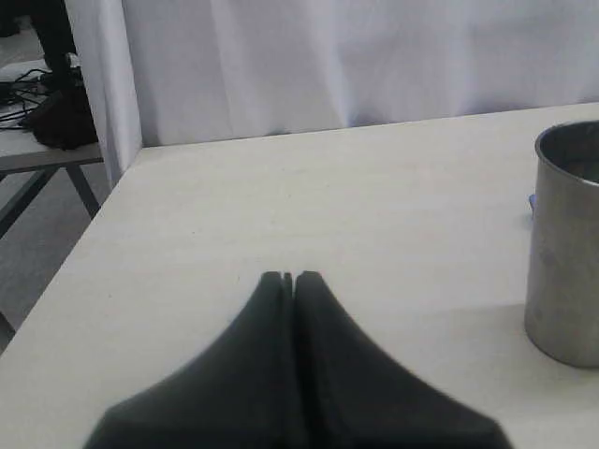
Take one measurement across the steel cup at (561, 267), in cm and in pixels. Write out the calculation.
True size ≈ 15.5 cm
Endpoints: (561, 123), (561, 362)
Size in the image = 362 - 123 = 239 px
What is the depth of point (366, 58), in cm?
62.9
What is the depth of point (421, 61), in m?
0.63
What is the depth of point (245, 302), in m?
0.39
